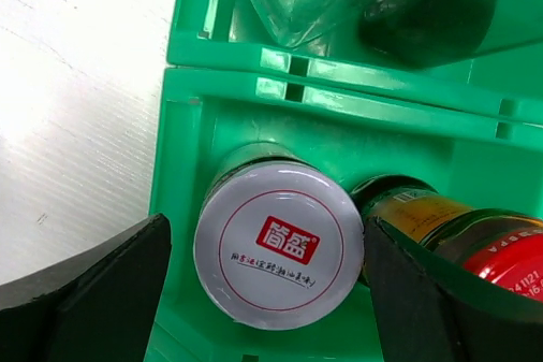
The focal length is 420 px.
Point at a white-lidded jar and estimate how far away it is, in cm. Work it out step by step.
Location: (278, 239)
Edges: (205, 199), (348, 291)
Size in the image = √((348 − 205)² + (291 − 199)²) = 170 px
Physical size ≈ 6.1 cm
Depth = focal length × physical size ÷ size in the image = 420 × 6.1 ÷ 170 = 15.1 cm
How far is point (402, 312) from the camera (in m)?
0.10
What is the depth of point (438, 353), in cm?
8.0
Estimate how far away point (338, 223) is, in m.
0.15
